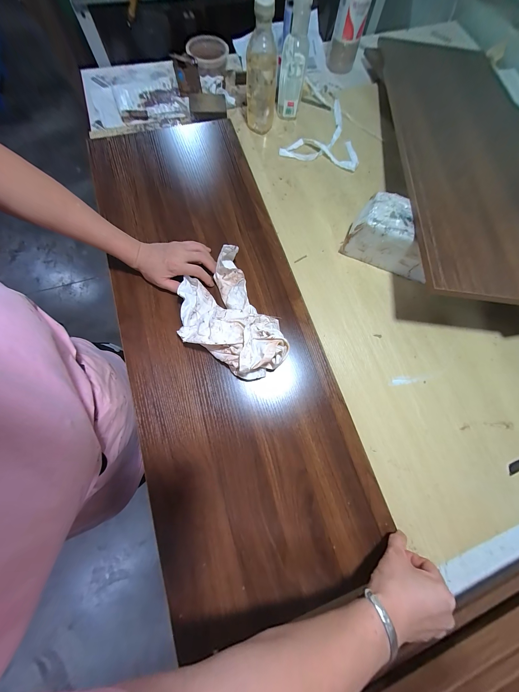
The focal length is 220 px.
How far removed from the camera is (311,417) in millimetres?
381

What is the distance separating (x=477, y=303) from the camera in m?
0.469

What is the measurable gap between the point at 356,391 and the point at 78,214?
1.846 ft

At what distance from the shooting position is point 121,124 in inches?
23.52

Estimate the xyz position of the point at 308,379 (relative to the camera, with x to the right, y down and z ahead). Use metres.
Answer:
(0.090, 0.062, 0.400)

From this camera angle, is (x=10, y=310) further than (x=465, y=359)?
No

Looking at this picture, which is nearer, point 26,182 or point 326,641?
point 326,641

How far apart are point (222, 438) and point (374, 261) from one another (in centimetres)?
50.7

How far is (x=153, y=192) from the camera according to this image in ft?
1.587

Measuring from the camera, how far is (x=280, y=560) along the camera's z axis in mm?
328

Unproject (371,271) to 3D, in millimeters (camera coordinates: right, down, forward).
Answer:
(268, -179, 522)

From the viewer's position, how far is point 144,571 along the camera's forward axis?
1.045 metres

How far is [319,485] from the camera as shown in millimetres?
354

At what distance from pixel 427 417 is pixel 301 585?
366mm

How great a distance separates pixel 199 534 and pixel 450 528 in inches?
17.32

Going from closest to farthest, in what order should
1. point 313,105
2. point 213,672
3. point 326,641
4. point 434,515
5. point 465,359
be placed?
point 213,672 → point 326,641 → point 434,515 → point 465,359 → point 313,105

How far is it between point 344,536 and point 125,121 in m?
1.070

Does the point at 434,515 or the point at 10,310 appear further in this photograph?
the point at 434,515

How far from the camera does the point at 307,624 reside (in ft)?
0.778

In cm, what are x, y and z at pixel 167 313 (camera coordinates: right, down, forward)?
(-17.8, -6.2, 41.9)

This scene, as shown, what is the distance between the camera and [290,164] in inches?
24.18

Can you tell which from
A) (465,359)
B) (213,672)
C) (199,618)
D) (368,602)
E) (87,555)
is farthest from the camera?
(87,555)

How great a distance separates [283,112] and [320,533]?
1018 millimetres
